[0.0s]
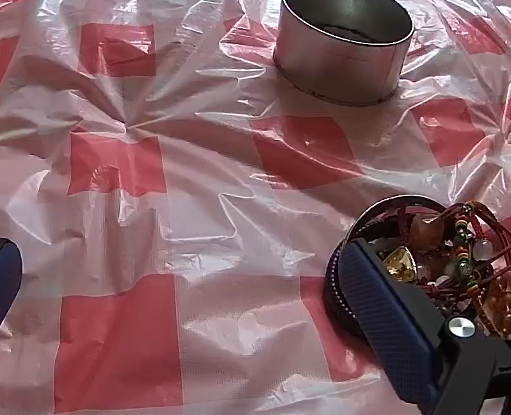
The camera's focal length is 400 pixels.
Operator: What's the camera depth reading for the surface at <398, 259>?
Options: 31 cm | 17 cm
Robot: 17 cm
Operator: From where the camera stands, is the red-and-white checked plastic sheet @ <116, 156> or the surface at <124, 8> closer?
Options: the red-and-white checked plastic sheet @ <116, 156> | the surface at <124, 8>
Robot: the red-and-white checked plastic sheet @ <116, 156>
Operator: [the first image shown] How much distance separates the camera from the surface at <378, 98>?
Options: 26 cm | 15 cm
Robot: 26 cm
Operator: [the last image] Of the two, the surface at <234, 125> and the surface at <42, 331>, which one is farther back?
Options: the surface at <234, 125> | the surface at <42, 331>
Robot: the surface at <234, 125>
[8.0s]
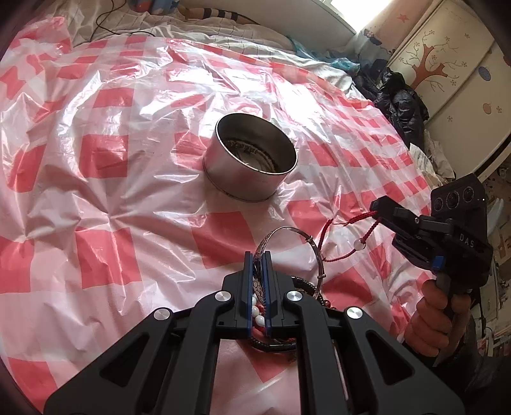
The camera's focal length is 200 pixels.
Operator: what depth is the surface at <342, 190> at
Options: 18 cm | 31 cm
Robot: 31 cm
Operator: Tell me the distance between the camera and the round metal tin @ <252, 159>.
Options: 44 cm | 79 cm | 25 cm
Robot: 25 cm
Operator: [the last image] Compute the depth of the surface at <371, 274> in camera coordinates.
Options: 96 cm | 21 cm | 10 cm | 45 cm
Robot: 21 cm
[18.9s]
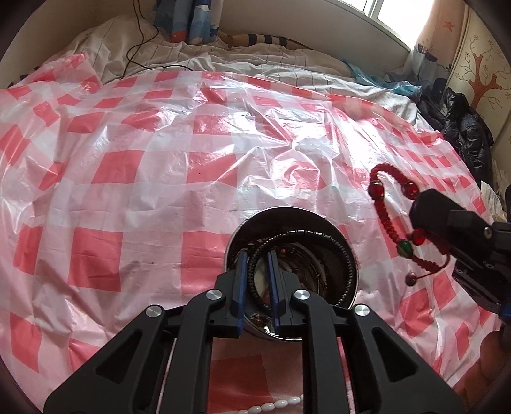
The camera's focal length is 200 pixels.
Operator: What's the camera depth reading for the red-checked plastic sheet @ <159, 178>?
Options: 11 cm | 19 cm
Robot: 19 cm
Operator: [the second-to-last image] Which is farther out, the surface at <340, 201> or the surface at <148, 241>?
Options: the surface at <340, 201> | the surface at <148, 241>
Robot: the surface at <340, 201>
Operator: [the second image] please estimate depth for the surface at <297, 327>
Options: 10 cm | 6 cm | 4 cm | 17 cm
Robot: 6 cm
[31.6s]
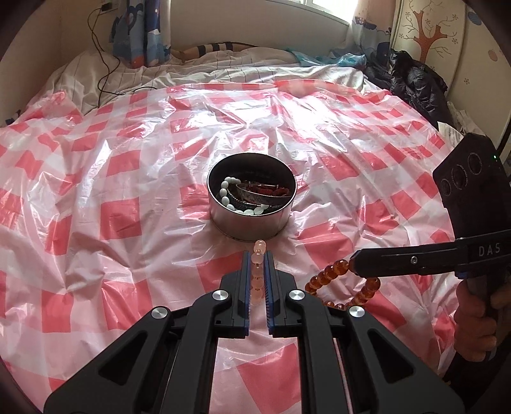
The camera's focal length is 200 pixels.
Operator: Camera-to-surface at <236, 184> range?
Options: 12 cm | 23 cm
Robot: 23 cm
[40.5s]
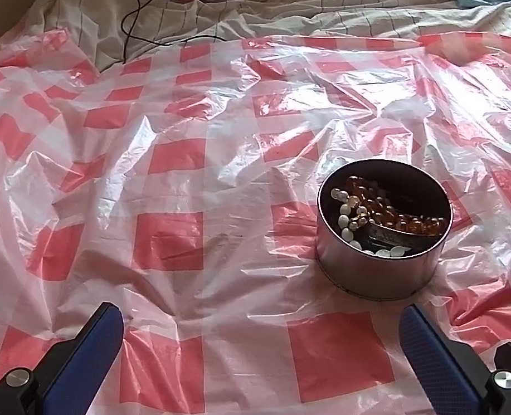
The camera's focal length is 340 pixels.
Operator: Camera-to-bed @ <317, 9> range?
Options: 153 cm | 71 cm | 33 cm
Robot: 71 cm
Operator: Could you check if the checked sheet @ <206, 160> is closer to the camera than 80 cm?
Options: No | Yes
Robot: Yes
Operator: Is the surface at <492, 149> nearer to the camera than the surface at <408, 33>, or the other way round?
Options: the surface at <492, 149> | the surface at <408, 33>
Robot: the surface at <492, 149>
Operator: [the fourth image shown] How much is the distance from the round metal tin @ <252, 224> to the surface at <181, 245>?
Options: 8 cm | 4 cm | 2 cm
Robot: 8 cm
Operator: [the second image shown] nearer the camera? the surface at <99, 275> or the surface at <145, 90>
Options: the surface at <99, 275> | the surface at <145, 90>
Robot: the surface at <99, 275>
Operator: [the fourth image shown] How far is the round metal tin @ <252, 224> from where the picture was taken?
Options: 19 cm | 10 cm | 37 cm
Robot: 19 cm
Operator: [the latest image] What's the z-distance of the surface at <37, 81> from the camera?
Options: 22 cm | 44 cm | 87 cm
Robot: 44 cm
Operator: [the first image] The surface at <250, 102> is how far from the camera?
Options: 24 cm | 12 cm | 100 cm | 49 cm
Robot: 24 cm
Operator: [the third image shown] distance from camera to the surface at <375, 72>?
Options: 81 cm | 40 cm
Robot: 81 cm
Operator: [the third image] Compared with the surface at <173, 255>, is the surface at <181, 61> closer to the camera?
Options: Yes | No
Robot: No
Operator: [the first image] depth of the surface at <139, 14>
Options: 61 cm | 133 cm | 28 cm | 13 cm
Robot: 28 cm
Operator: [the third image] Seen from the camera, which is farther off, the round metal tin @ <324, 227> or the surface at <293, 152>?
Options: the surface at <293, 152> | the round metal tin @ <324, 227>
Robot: the surface at <293, 152>
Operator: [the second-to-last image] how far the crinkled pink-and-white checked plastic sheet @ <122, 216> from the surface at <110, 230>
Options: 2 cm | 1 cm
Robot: 2 cm
